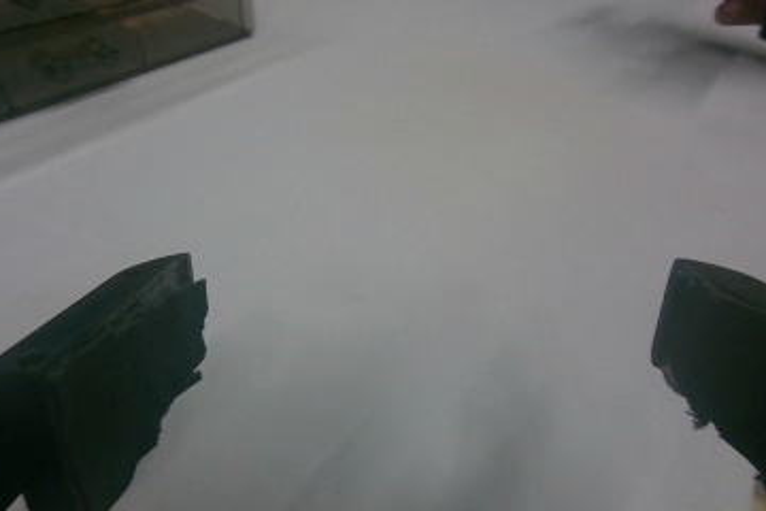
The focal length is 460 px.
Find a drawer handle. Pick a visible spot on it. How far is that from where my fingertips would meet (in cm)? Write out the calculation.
Where the fingertips would meet: at (422, 286), depth ≈ 11.4 cm
Drawer handle: at (96, 54), depth ≈ 23.6 cm
Forward = object depth - fingertip depth = 23.6 - 11.4 = 12.2 cm
Right of the fingertips ≈ -15.7 cm
Down from the fingertips ≈ -11.1 cm
Total distance = √(forward² + right² + down²) = √(12.2² + (-15.7)² + (-11.1)²) = 22.8 cm
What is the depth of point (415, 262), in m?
0.188
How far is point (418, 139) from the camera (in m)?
0.248
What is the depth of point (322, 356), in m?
0.155
